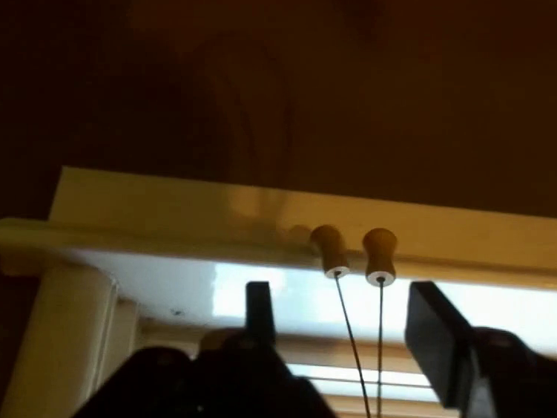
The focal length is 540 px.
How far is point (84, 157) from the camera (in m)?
0.39
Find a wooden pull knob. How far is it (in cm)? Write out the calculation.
Position in the image: (380, 241)
Edge pixels: (379, 228), (379, 283)
Apparent size = 283 - 228 = 55 px
True size ≈ 3.4 cm
Distance from the camera = focal length * true size / apparent size = 540 * 3.4 / 55 = 33.4 cm
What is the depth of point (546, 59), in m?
0.52
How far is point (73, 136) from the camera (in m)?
0.40
